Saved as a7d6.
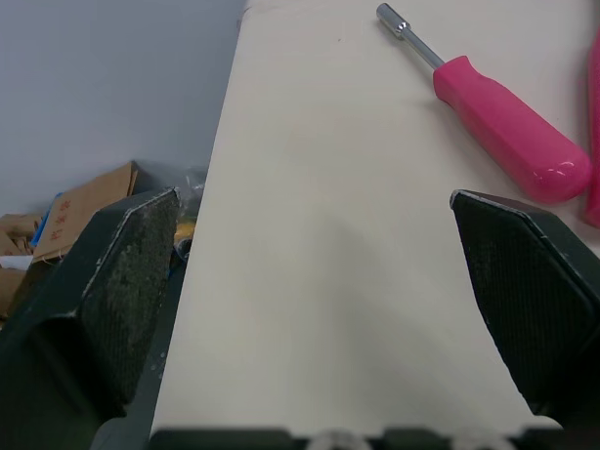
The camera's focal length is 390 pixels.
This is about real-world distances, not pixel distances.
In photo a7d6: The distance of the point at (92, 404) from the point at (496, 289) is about 3.1 in.
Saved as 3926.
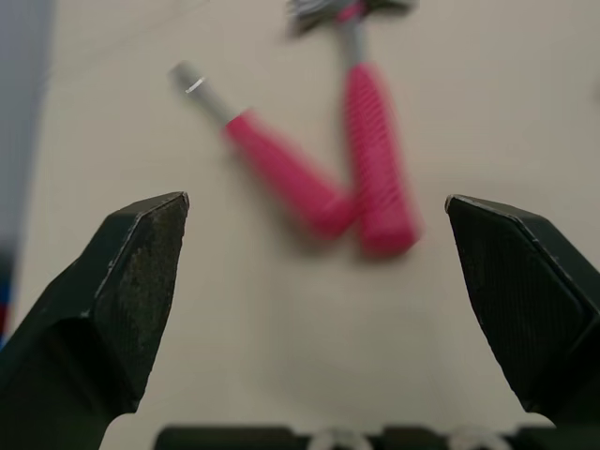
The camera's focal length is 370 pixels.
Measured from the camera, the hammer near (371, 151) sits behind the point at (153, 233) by 4.0 in.
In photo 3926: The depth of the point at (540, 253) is 2.5 in.
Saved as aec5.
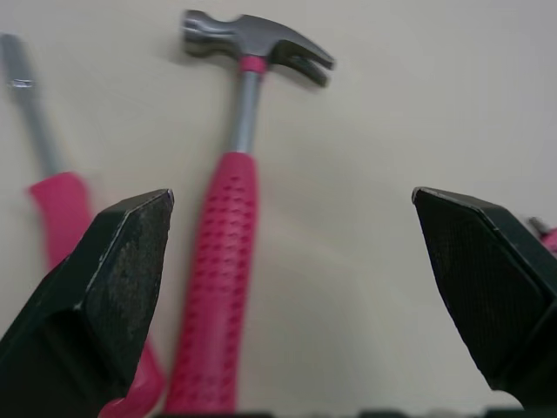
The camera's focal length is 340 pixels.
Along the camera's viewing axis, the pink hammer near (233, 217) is 5.3 in out.
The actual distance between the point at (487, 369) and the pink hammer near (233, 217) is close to 3.7 in.
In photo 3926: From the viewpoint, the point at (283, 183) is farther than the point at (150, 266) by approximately 4.0 in.
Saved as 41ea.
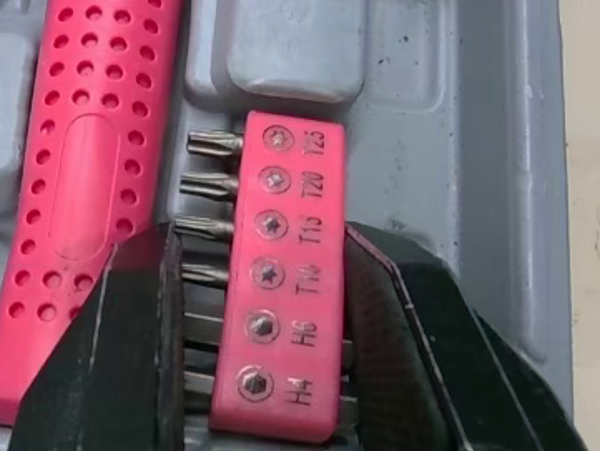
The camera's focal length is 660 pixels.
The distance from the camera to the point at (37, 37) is 4.4 in.
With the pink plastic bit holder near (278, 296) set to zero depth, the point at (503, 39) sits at 0.8 in.
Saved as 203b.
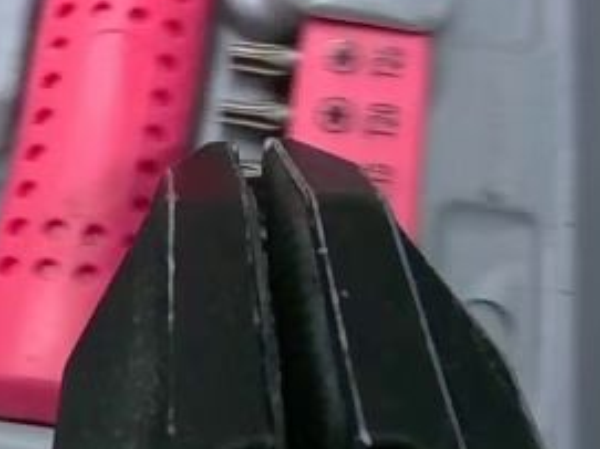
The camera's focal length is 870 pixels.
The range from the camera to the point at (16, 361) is 3.6 in.
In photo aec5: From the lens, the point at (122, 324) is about 2.6 in away.
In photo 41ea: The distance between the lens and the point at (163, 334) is 2.8 in.
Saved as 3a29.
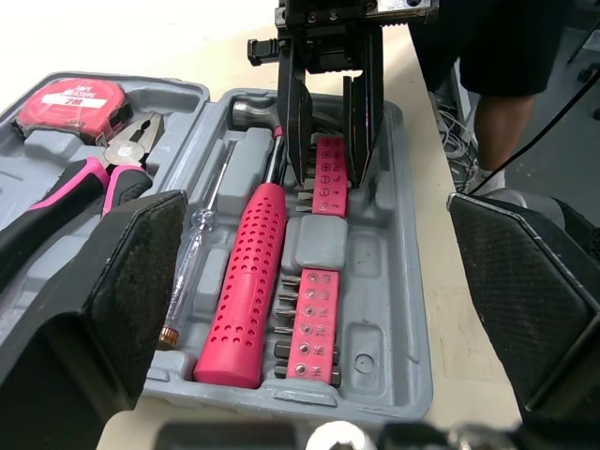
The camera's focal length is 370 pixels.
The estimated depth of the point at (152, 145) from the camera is 8.6 in.
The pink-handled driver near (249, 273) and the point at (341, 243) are 1.7 in apart.
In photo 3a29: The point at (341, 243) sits 6.6 in from the camera.
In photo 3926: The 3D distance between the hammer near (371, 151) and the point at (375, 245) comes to 2.0 in.
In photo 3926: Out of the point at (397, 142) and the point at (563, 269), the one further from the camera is the point at (397, 142).
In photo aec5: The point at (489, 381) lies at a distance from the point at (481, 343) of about 0.3 in.
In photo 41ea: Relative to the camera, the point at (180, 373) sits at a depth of 2.8 in.
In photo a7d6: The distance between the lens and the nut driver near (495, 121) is 6.1 in.
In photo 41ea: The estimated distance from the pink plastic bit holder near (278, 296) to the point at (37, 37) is 2.5 in.
